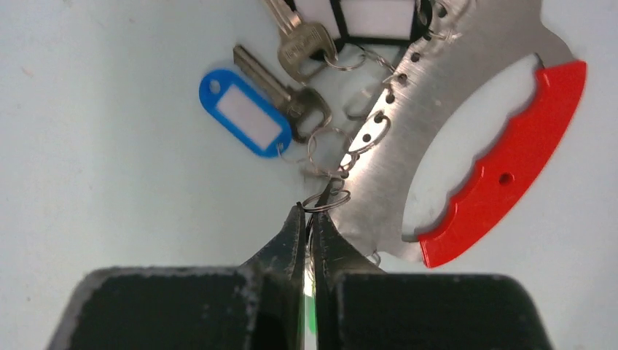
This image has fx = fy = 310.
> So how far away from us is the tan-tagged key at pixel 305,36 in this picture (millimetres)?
about 133 millimetres
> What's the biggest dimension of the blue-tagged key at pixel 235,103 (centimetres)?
about 4.8 centimetres
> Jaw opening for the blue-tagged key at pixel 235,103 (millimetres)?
about 22 millimetres
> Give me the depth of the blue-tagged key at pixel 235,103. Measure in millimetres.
about 143 millimetres
